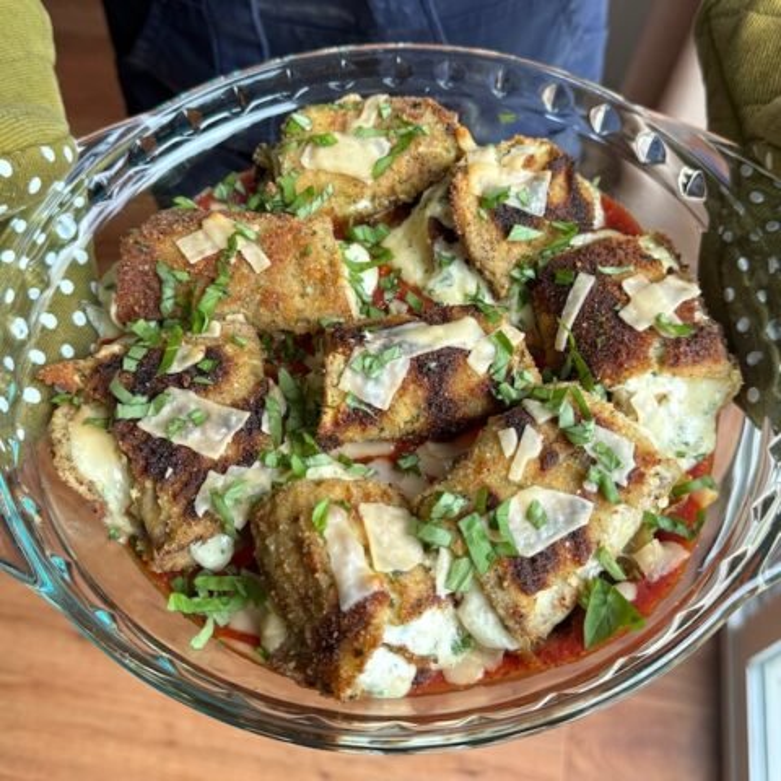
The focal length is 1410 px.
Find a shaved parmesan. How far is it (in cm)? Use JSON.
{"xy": [409, 350], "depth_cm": 45.7}
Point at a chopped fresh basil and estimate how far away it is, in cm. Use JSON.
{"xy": [607, 614], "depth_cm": 43.0}
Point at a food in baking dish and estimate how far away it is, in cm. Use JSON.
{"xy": [397, 404], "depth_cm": 45.7}
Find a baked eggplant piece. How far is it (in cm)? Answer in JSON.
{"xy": [544, 511], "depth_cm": 43.1}
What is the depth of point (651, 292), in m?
0.468
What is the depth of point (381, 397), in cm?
45.4
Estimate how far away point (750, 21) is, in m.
0.515
